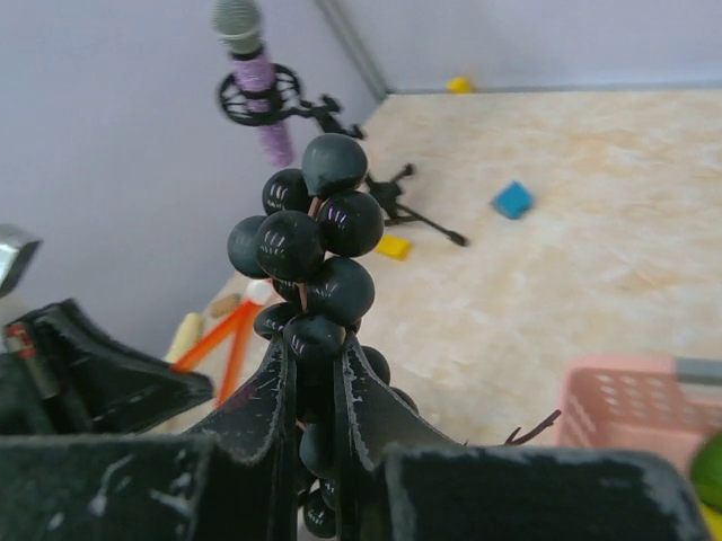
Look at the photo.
**Taking depth into account, what's the distance between the spot at pixel (536, 324) and the spot at pixel (177, 260)? No need to be exact. Answer in a sentence.**
The actual distance between the spot at pixel (536, 324) and the spot at pixel (177, 260) is close to 23 in.

**Tell me the distance between the camera and the spot at pixel (192, 336). No need to be exact. Answer in a sentence.**
The estimated depth of the spot at pixel (192, 336) from the camera is 29 in.

**When you look at this photo, can you tell me which of the two, the spot at pixel (536, 324) or the spot at pixel (28, 152), is positioned farther away from the camera that took it? Answer in a sentence.**
Comparing the spot at pixel (28, 152) and the spot at pixel (536, 324), the more distant object is the spot at pixel (28, 152).

